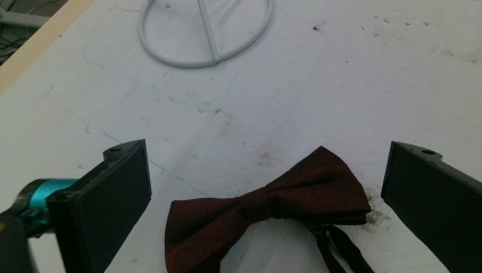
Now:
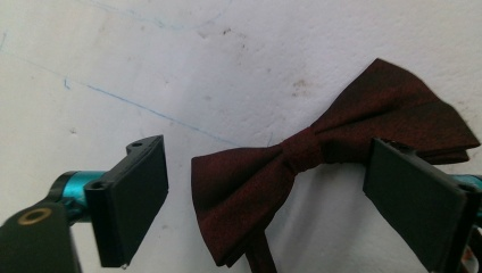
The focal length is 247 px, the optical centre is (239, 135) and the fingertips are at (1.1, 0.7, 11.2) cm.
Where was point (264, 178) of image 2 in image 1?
[223, 220]
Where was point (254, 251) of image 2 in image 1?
out of view
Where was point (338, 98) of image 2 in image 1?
[289, 170]
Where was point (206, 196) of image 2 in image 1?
[176, 233]
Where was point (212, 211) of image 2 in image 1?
[178, 244]
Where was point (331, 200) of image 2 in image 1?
[278, 253]
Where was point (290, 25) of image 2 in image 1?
[264, 114]
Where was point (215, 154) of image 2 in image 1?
[191, 200]
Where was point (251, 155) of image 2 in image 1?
[217, 202]
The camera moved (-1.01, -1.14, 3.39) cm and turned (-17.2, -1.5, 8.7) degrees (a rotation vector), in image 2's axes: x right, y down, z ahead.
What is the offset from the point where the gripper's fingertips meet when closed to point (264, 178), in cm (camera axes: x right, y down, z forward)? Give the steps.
In image 1: (223, 220)
Lens distortion: small
Without the rotation = (223, 220) rotated by (17.2, 1.5, -8.7) degrees = (237, 144)
Shift in y = 144 - 178 = -34 px
Pixels from centre = 144 - 135 = 9 px
Depth = (focal length × move down - pixels from centre × move ahead) / shift = (247 × (-1.14) - 9 × 3.39) / (-34) = (-281.58 - 30.51) / (-34) = -312.09 / (-34) = 9.2 cm
Right of the camera = (x - centre x) × depth / focal length = (264 - 239) × 9.2 / 247 = 0.9 cm
Down from the camera = (y - centre y) × depth / focal length = (178 - 135) × 9.2 / 247 = 1.6 cm
From the fingertips = (right, down, depth) - fingertips = (0.9, 1.6, 9.2) - (1.1, 0.7, 11.2) = (-0.2, 0.9, -2.0) cm
Between the fingers? yes
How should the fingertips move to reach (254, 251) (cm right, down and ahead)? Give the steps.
In image 1: out of view, so can't triangulate
Depth ≈ 10.4 cm
Right of the camera = (x - centre x) × depth / focal length = (254 - 239) × 10.4 / 247 = 0.6 cm
Down from the camera = (y - centre y) × depth / focal length = (251 - 135) × 10.4 / 247 = 4.9 cm
From the fingertips = (right, down, depth) - fingertips = (0.6, 4.9, 10.4) - (1.1, 0.7, 11.2) = (-0.5, 4.2, -0.8) cm
Between the fingers? no
